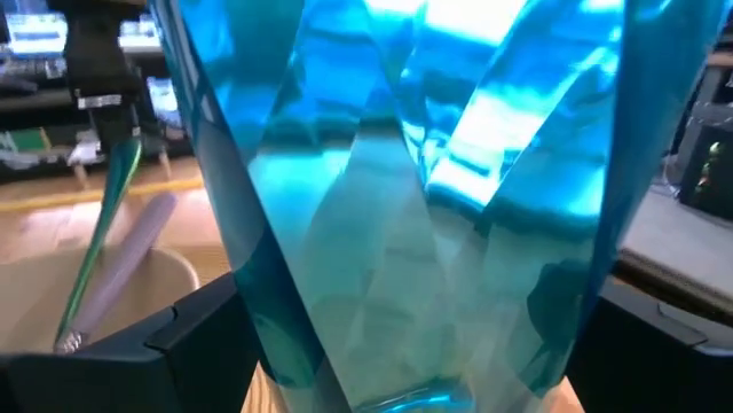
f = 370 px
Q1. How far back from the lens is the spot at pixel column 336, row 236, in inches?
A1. Approximately 2.5 in

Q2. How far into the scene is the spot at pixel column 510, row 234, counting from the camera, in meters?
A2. Approximately 0.063 m

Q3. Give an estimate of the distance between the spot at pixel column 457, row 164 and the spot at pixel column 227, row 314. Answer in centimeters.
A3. Approximately 5.5 cm

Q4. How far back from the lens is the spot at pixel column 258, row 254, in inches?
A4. Approximately 2.5 in

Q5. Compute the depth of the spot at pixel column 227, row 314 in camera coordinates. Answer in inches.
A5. Approximately 3.0 in

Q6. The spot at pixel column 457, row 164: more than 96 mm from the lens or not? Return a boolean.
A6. False

